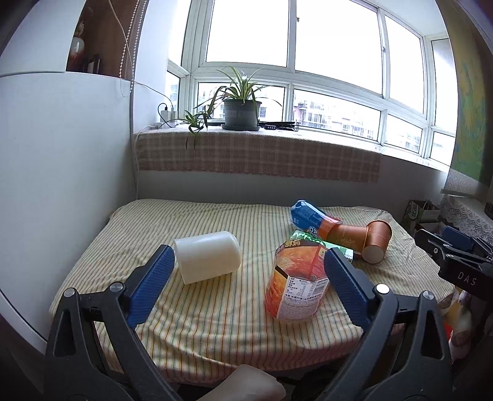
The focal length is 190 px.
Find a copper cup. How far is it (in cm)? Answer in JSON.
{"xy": [379, 236], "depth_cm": 32.2}
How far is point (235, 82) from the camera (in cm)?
63.6
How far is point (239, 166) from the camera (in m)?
0.61
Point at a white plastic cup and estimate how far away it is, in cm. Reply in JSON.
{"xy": [206, 256], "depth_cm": 25.9}
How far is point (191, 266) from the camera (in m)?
0.25
